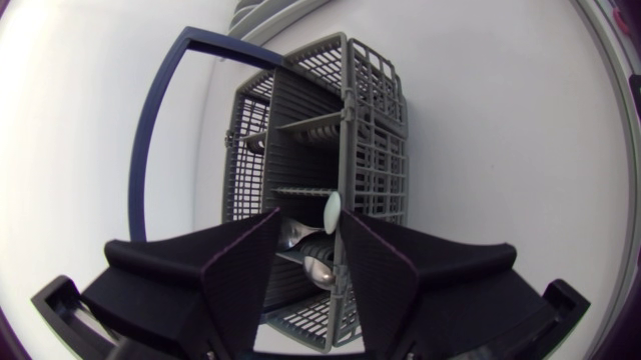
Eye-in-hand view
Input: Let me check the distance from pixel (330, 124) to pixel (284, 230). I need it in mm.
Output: 87 mm.
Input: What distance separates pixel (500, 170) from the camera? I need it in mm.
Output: 148 mm.
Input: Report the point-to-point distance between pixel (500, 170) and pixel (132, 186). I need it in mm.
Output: 268 mm.
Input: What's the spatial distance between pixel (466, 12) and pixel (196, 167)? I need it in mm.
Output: 729 mm.
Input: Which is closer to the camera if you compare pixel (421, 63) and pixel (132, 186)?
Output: Pixel (132, 186).
